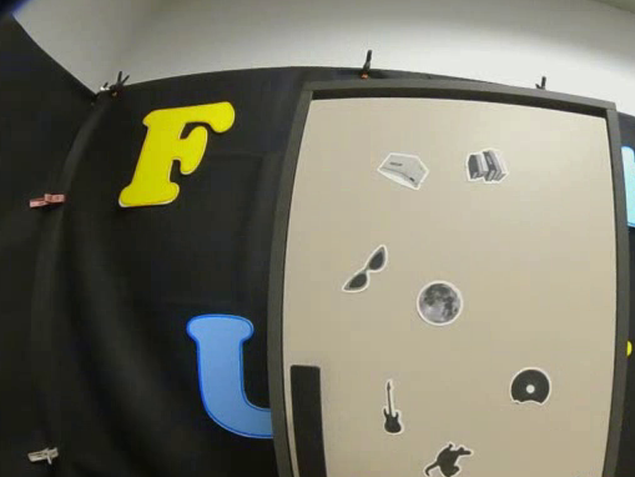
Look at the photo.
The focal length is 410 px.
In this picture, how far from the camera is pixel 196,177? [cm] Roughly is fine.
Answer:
Around 101 centimetres.
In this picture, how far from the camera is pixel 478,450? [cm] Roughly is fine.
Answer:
Around 34 centimetres.
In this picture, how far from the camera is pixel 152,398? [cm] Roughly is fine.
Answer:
Around 89 centimetres.
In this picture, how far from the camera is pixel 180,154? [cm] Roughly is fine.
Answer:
Around 106 centimetres.
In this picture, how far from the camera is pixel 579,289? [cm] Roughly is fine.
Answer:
Around 35 centimetres.
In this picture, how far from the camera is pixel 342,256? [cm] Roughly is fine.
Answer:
Around 42 centimetres.
